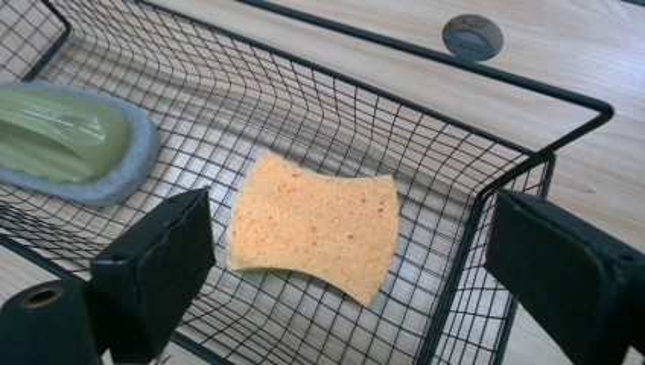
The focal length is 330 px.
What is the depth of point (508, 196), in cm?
8.3
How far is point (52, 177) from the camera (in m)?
0.215
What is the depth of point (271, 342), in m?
0.204
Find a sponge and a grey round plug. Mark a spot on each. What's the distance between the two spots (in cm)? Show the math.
Sponge: at (315, 225), depth ≈ 19.5 cm
Grey round plug: at (470, 35), depth ≈ 27.3 cm
Offset across the image ≈ 19.5 cm
Depth offset = 27.3 - 19.5 = 7.8 cm
Total distance = √(offset across the image² + depth offset²) = √(19.5² + 7.8²) = 21.0 cm
